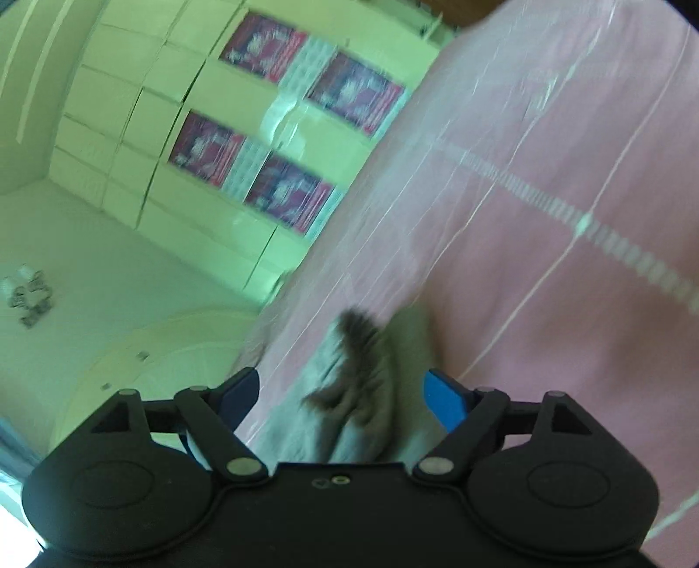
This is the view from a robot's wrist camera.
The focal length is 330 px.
A string stretched from the spot at (157, 334) to the spot at (188, 62) would measure 165 cm.
The range from the camera to the spot at (188, 62) is 146 cm.
The distance between the lens and the spot at (98, 116) is 154 cm.
The z-distance from the camera to the spot at (93, 224) is 180 cm.
Seen from the camera, the spot at (246, 79) lies at a depth of 155 cm.
Out of the spot at (247, 80) and the spot at (472, 107), the one further from the camera is the spot at (247, 80).
Going straight from the spot at (93, 224) to the spot at (247, 80) covers 145 cm.
The spot at (246, 79) and the spot at (472, 107) are 170 cm apart.
